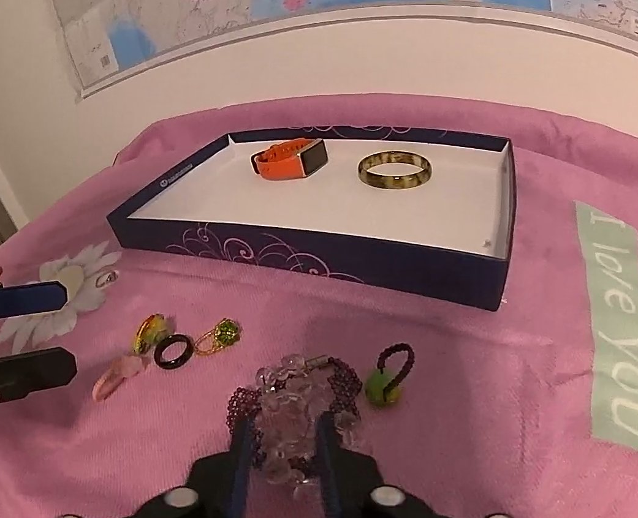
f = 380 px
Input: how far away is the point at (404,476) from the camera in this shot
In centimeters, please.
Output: 11.5
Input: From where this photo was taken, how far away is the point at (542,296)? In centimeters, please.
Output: 17.8
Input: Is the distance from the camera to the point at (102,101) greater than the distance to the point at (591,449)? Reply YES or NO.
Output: YES
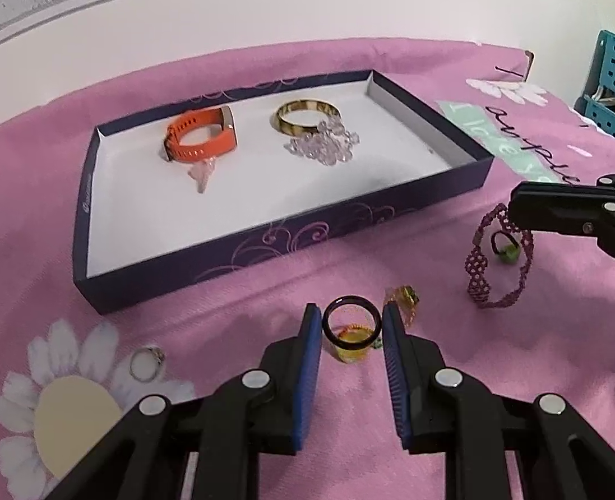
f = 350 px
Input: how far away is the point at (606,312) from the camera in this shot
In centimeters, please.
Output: 16.7
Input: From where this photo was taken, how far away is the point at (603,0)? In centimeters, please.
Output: 44.9
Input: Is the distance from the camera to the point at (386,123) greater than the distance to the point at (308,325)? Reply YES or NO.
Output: YES
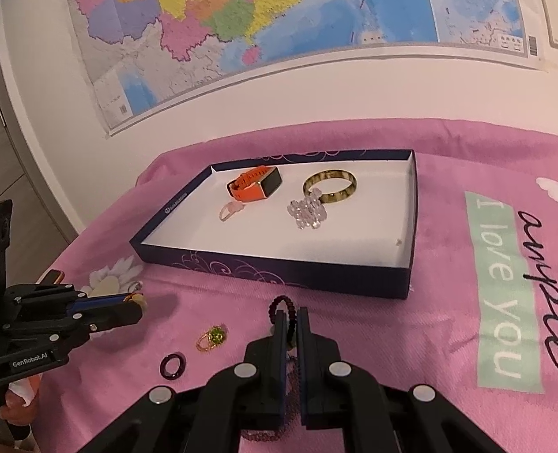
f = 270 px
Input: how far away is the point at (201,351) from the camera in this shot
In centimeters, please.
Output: 18.0
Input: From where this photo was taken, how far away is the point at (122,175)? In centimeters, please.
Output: 72.8
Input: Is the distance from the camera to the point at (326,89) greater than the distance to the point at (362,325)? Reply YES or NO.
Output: YES
